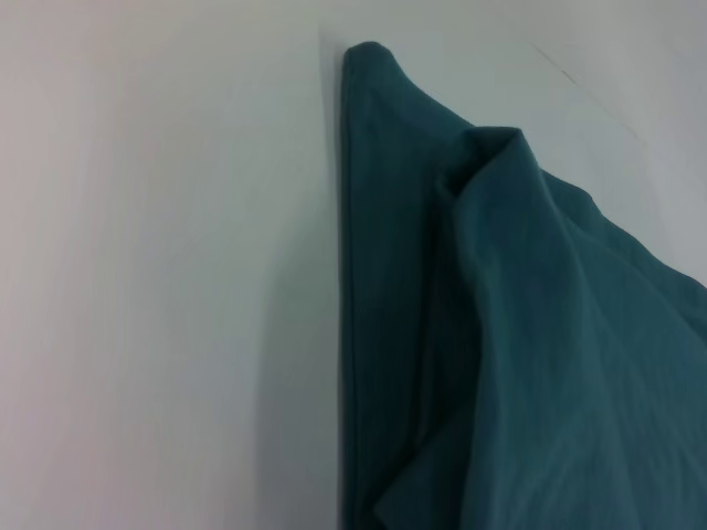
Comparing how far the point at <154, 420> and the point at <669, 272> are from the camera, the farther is the point at <669, 272>.
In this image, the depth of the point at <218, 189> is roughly 20.9cm.
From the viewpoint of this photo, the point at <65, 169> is 17.6cm away.
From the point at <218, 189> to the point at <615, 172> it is 33.4cm.
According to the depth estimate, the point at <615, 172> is 45.7cm from the camera.
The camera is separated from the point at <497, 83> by 37.6cm.
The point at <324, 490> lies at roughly 19.8cm from the camera.
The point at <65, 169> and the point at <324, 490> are 11.5cm apart.
